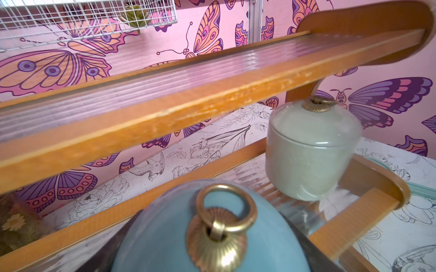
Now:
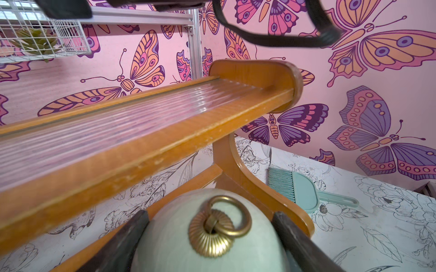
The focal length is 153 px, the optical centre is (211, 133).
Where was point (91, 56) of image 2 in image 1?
[165, 30]
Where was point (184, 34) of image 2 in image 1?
[245, 3]
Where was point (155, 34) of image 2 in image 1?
[218, 5]
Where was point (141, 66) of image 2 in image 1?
[203, 39]
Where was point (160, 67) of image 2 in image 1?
[219, 40]
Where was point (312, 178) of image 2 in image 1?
[391, 166]
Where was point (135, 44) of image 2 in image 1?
[200, 16]
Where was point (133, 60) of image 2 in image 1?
[197, 33]
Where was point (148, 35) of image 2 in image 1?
[211, 7]
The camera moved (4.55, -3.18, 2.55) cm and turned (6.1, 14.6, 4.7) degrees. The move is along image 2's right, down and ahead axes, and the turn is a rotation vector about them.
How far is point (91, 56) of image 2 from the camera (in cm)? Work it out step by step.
Same point in image 1: (165, 30)
Lens distortion: small, but non-square pixels can throw off triangulation
Depth by eye ≈ 39.0 cm
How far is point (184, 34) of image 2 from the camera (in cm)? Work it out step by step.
Same point in image 1: (245, 3)
Lens distortion: small, but non-square pixels can throw off triangulation
Depth by eye ≈ 59.4 cm
